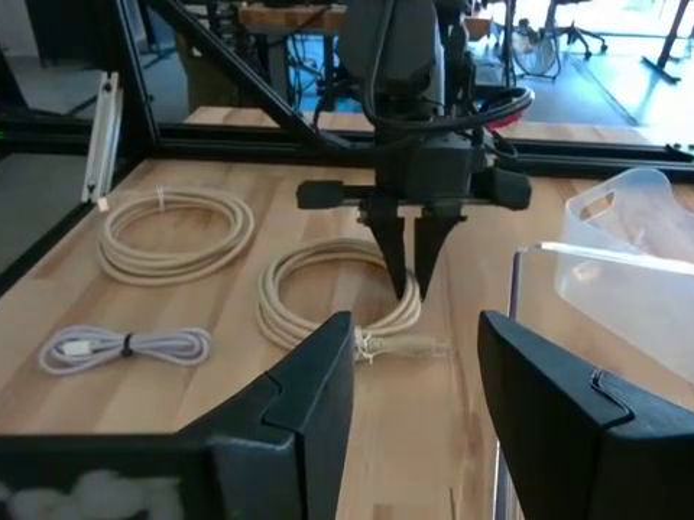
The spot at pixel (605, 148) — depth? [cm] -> It's roughly 58.0 cm from the lens.
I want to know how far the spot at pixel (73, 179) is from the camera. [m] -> 0.562 m.
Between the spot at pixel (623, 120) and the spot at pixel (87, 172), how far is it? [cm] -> About 316.4 cm, straight-line.
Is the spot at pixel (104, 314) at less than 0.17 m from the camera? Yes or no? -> No.
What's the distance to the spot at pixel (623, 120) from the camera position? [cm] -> 282.6 cm or so.
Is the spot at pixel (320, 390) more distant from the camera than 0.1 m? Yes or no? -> No.
